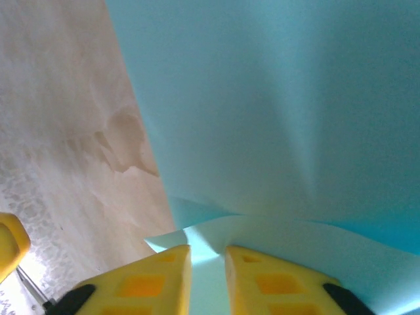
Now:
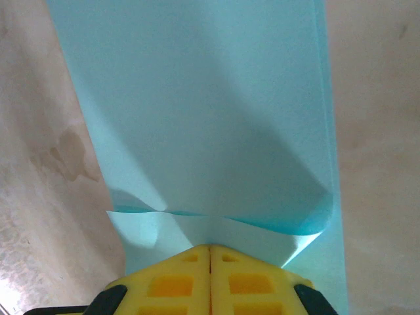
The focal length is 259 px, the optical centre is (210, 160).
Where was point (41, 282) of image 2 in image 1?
[70, 265]
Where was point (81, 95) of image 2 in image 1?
[145, 69]
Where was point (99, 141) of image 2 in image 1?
[166, 128]
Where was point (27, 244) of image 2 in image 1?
[60, 229]
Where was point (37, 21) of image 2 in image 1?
out of view
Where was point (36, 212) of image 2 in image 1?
[72, 199]
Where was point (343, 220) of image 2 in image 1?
out of view
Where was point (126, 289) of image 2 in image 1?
on the gripper
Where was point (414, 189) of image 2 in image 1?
out of view
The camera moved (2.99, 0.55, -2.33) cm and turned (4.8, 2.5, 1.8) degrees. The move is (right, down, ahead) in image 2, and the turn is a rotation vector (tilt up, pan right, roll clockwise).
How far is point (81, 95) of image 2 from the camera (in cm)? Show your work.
Same point in image 1: (145, 69)
Lens distortion: small
Without the rotation = (145, 69) rotated by (-4.8, -2.5, -1.8) degrees = (132, 94)
Disparity in x = 132 - 81 = 51 px
Pixels from centre = 132 - 210 = -78 px
Depth = (focal length * move right - pixels from centre * move ahead) / disparity = (259 * 2.99 - (-78) * (-2.33)) / 51 = (774.41 - 181.74) / 51 = 592.67 / 51 = 11.6 cm
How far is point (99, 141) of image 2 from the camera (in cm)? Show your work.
Same point in image 1: (166, 128)
Lens distortion: small
Without the rotation = (166, 128) rotated by (-4.8, -2.5, -1.8) degrees = (154, 151)
Disparity in x = 154 - 99 = 55 px
Pixels from centre = 154 - 210 = -56 px
Depth = (focal length * move right - pixels from centre * move ahead) / disparity = (259 * 2.99 - (-56) * (-2.33)) / 55 = (774.41 - 130.48) / 55 = 643.93 / 55 = 11.7 cm
